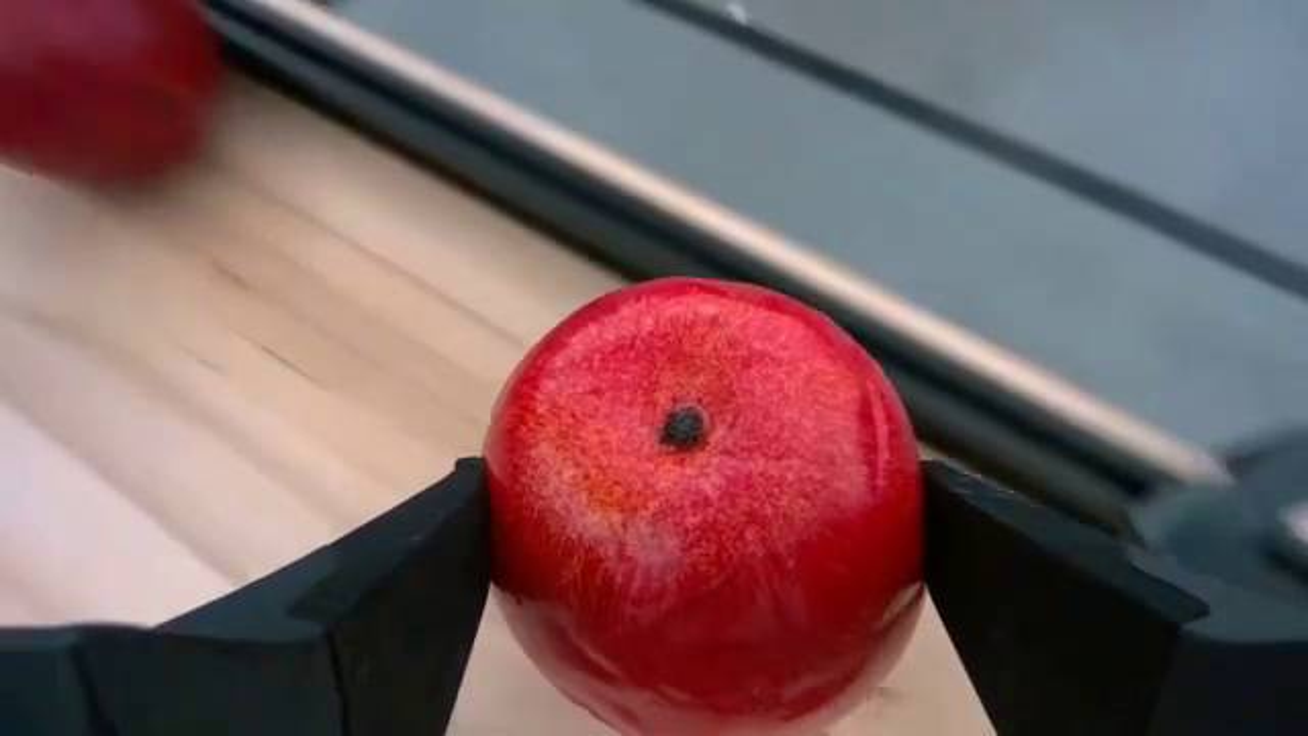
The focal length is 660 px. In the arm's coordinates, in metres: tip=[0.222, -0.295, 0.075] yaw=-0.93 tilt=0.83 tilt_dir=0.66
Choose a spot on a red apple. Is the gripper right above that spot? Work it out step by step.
Red apple: at (702, 491)
Where the gripper would land: (715, 486)
Error right in the picture ≈ -0.003 m
Error up in the picture ≈ -0.007 m
Picture right, in the arm's axes = (cos(yaw), sin(yaw)) = (cos(-0.93), sin(-0.93)) = (0.598, -0.802)
Picture up, in the arm's axes = (-sin(yaw), cos(yaw)) = (0.802, 0.598)
Move = error right · picture right + error up · picture up = -0.003 · (0.598, -0.802) + (-0.007) · (0.802, 0.598) = (-0.007, -0.002) m
New position = tip + move = (0.222, -0.295) + (-0.007, -0.002) = (0.215, -0.297) m
Length of the move = √((-0.007)² + (-0.002)²) = 0.007 m
Lined up (within 0.02 m)? 0.007 < 0.02, so yes
